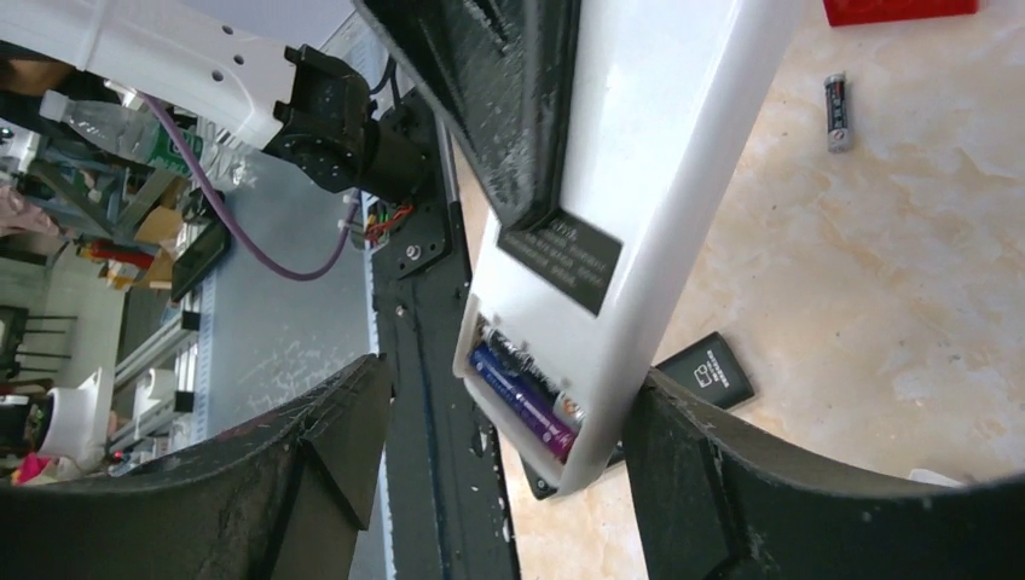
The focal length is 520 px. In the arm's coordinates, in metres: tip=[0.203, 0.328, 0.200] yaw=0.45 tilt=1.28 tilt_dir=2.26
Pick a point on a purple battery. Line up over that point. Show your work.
Purple battery: pixel (556, 435)
Spot straight below the gripper: (498, 365)
Offset right in the picture ≈ 0.025 m
Offset up in the picture ≈ -0.021 m
Picture right, in the arm's axes = (cos(yaw), sin(yaw)) = (cos(0.45), sin(0.45)) = (0.900, 0.435)
Picture up, in the arm's axes = (-sin(yaw), cos(yaw)) = (-0.435, 0.900)
Move = offset right · picture right + offset up · picture up = 0.025 · (0.900, 0.435) + (-0.021) · (-0.435, 0.900) = (0.032, -0.008) m
Goal = tip + move = (0.203, 0.328) + (0.032, -0.008) = (0.235, 0.320) m
Distance to move = √(0.032² + (-0.008)²) = 0.033 m
Lined up before the move (within 0.02 m)? 0.033 ≥ 0.02, so no
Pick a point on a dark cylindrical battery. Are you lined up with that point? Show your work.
Dark cylindrical battery: pixel (838, 123)
Spot straight below the gripper: (498, 365)
Offset right in the picture ≈ 0.091 m
Offset up in the picture ≈ 0.144 m
Picture right, in the arm's axes = (cos(yaw), sin(yaw)) = (cos(0.45), sin(0.45)) = (0.900, 0.435)
Picture up, in the arm's axes = (-sin(yaw), cos(yaw)) = (-0.435, 0.900)
Move = offset right · picture right + offset up · picture up = 0.091 · (0.900, 0.435) + 0.144 · (-0.435, 0.900) = (0.019, 0.169) m
Goal = tip + move = (0.203, 0.328) + (0.019, 0.169) = (0.222, 0.497) m
Distance to move = √(0.019² + 0.169²) = 0.170 m
Lined up (within 0.02 m)? 0.170 ≥ 0.02, so no
